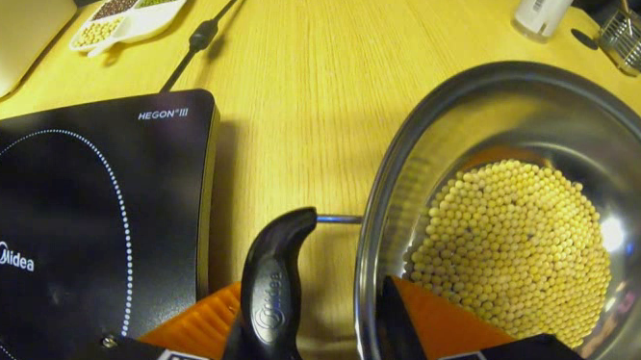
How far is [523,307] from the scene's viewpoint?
0.495 feet

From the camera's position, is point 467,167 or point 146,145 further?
point 467,167

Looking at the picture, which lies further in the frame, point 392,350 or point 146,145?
point 146,145

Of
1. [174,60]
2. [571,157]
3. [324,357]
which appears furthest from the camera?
[174,60]

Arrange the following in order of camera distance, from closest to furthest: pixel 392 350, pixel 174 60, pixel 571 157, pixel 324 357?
pixel 392 350 < pixel 324 357 < pixel 571 157 < pixel 174 60

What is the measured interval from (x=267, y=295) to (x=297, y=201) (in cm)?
8.5

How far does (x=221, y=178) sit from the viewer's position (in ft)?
0.615

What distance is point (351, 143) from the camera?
0.199m

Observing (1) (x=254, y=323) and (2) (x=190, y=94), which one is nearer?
(1) (x=254, y=323)

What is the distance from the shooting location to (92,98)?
220mm

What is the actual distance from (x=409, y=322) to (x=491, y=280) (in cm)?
9.7

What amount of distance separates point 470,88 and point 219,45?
0.716 ft

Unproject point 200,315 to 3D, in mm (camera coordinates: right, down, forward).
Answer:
(-47, 62, 105)

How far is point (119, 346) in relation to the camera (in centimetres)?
6.7

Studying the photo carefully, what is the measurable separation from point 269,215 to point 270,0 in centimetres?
26.9

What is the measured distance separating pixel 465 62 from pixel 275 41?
0.576 feet

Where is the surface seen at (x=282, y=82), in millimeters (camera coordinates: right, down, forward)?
(-29, -84, 223)

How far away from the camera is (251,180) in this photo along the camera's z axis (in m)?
0.186

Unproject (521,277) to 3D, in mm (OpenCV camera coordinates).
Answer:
(128, 75, 159)

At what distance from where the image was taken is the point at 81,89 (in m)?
0.226

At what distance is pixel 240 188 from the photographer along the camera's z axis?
0.184m

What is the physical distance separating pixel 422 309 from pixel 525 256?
11.2 cm

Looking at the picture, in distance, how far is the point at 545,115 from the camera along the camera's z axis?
16.2 cm
